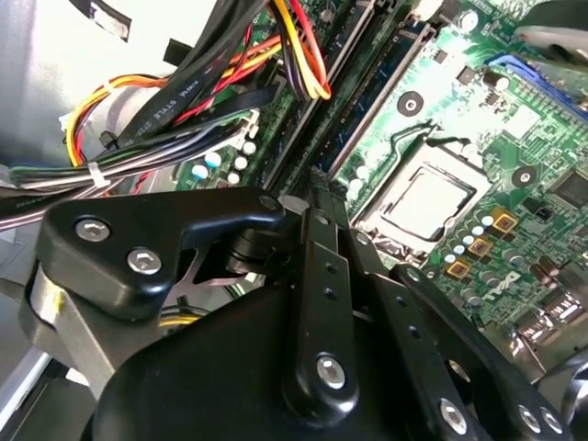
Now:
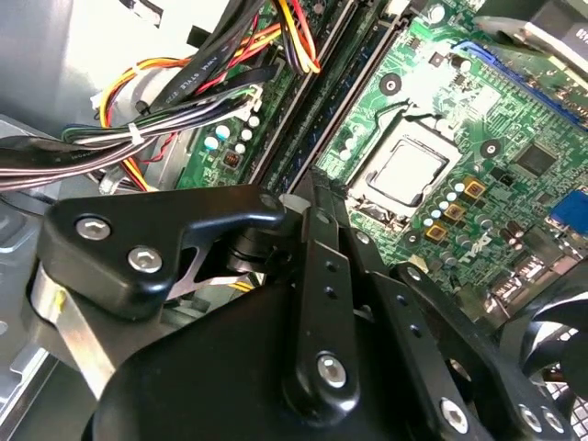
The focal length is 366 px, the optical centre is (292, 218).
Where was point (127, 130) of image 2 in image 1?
[87, 171]
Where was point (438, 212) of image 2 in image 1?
[462, 248]
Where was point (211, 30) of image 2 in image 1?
[193, 45]
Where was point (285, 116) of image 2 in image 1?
[287, 144]
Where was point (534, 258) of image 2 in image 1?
[568, 297]
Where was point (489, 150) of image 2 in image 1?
[522, 178]
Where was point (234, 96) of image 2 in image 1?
[225, 122]
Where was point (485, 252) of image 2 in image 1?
[512, 289]
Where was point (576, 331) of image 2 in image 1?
out of view
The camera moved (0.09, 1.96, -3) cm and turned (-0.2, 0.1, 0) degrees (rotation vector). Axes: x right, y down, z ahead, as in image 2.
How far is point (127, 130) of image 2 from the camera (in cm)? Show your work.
Match in image 1: (87, 171)
Lens distortion: small
Corrected for the turn = (87, 171) rotated by (0.2, -0.1, 0) degrees = (86, 170)
Parallax in x = 86 - 127 = -41 px
Pixels from centre = 86 - 292 = -206 px
Depth = (focal length * move right - pixels from centre * move ahead) / parallax = (366 * 0.09 - (-206) * (-3)) / (-41) = (32.94 - 618) / (-41) = -585.06 / (-41) = 14.3 cm
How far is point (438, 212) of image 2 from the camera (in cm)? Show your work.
Match in image 1: (462, 248)
Lens distortion: small
Corrected for the turn = (462, 248) rotated by (0.2, -0.1, 0) degrees = (461, 247)
Parallax in y = 247 - 212 = 35 px
Pixels from centre = 247 - 218 = 29 px
Depth = (focal length * move down - pixels from centre * move ahead) / parallax = (366 * 1.96 - 29 * (-3)) / 35 = (717.36 - (-87)) / 35 = 804.36 / 35 = 23.0 cm
